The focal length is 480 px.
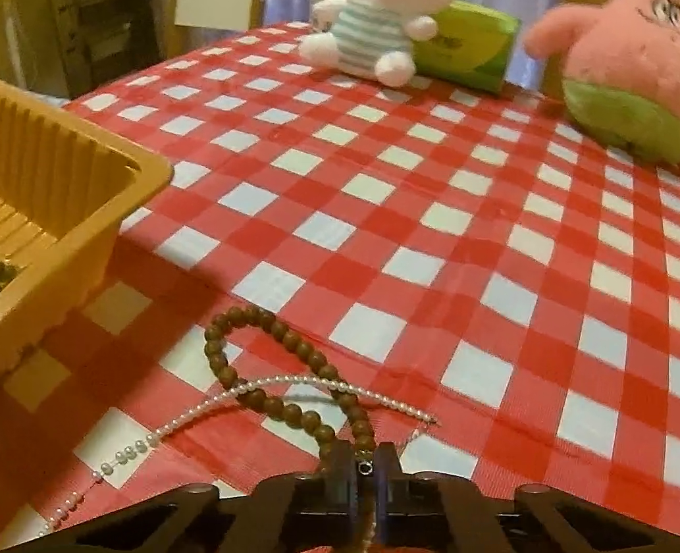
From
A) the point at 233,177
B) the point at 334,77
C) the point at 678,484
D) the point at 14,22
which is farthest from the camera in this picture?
the point at 14,22

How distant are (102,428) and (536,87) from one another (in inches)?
22.00

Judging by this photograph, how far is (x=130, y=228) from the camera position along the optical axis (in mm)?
266

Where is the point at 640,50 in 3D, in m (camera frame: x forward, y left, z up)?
(0.338, -0.254, 0.206)

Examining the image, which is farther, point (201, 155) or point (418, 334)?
point (201, 155)

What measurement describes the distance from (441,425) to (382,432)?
0.078 ft

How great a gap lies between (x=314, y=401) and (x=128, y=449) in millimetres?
76

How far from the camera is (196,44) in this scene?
1.646m

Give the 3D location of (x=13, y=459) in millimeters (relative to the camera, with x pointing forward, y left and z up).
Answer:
(154, 131, -67)

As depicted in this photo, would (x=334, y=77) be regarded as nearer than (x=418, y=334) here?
No

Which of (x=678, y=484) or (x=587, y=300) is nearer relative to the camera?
(x=678, y=484)

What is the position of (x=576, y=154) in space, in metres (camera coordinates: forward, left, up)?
(0.393, -0.207, 0.113)

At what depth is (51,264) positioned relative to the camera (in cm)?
15.7

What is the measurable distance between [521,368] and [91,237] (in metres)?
0.188

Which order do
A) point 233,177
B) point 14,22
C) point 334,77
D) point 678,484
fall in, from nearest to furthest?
1. point 678,484
2. point 233,177
3. point 334,77
4. point 14,22

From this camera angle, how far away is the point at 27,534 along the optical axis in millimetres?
133

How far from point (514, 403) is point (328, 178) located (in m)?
0.190

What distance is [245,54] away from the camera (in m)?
0.504

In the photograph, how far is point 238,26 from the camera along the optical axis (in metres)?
1.313

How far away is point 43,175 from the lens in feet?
0.764

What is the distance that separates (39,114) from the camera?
218 millimetres

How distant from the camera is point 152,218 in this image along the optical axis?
273mm

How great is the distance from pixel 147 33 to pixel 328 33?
1.942 metres
